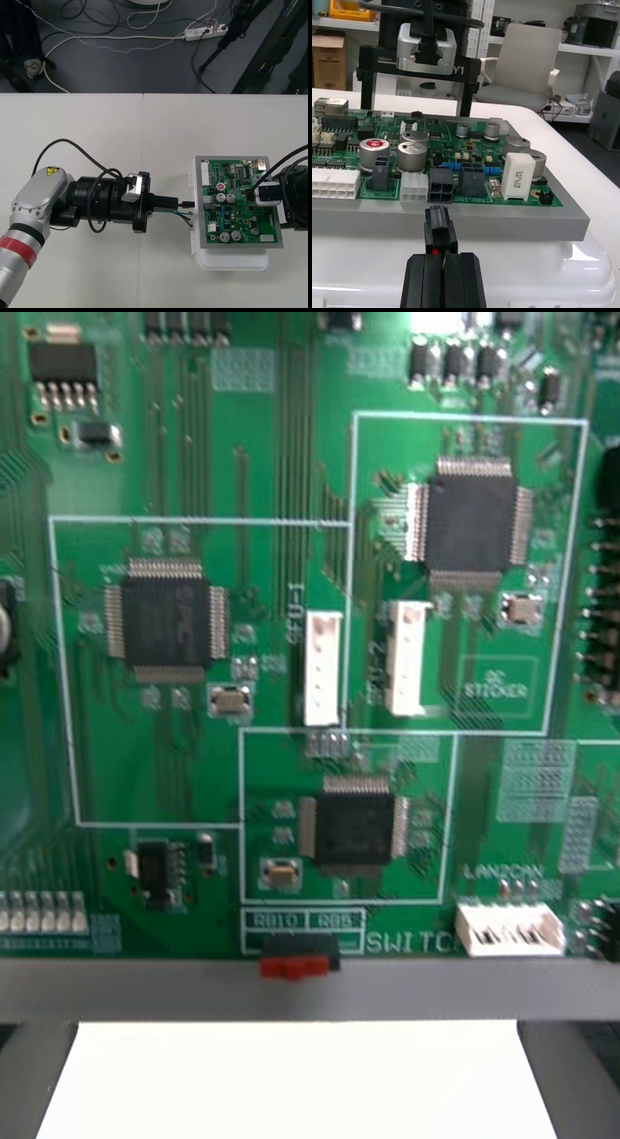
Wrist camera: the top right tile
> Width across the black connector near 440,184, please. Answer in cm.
1.3 centimeters
